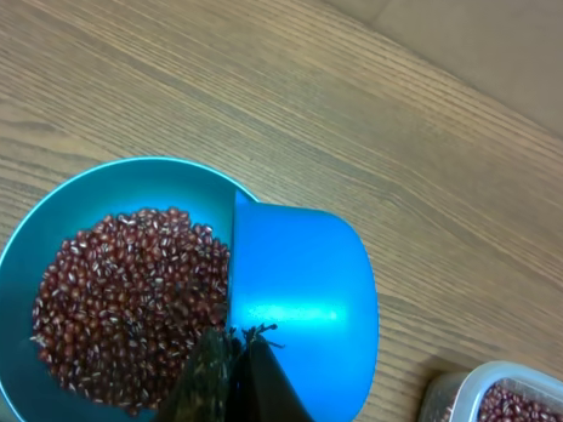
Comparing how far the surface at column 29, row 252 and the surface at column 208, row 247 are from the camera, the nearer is the surface at column 29, row 252.
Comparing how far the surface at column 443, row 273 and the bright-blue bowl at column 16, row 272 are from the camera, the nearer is the bright-blue bowl at column 16, row 272.
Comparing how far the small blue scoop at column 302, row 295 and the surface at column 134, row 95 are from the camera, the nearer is the small blue scoop at column 302, row 295.
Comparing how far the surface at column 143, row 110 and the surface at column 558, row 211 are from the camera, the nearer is the surface at column 143, row 110.
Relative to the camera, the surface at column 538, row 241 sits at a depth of 0.427 m.
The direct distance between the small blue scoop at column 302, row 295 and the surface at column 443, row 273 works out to 0.315 m.
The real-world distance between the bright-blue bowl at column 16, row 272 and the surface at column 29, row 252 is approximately 0.012 m.
